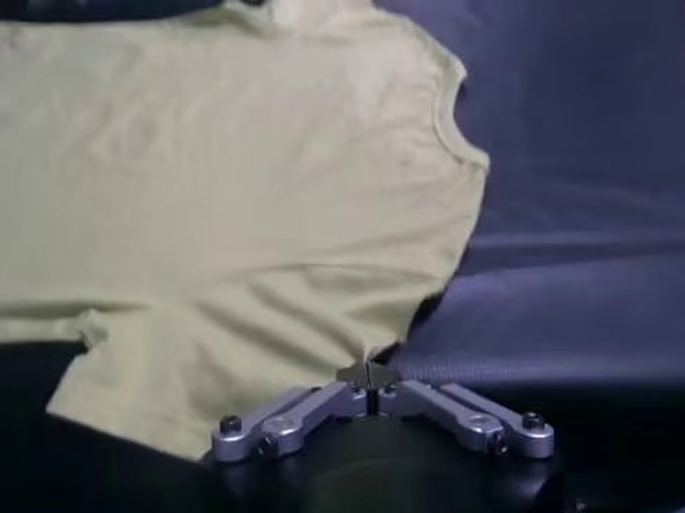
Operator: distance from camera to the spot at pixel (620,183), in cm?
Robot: Estimated at 33.7 cm.
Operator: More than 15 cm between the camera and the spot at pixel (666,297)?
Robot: yes
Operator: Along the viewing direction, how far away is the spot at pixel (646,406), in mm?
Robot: Looks like 240 mm.
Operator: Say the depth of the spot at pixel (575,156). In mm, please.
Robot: The camera is 356 mm from the spot at pixel (575,156).
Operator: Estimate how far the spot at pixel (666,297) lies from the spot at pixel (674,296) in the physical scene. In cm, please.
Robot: Close to 0.5 cm.
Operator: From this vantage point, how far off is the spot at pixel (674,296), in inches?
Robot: Approximately 10.9 in.
